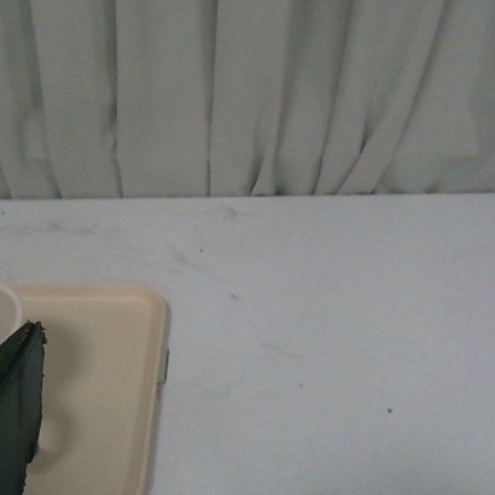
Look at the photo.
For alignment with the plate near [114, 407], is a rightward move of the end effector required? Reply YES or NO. NO
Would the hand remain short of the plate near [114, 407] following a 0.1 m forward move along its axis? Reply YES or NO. YES
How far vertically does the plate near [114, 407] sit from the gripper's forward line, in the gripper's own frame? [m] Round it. 0.26 down
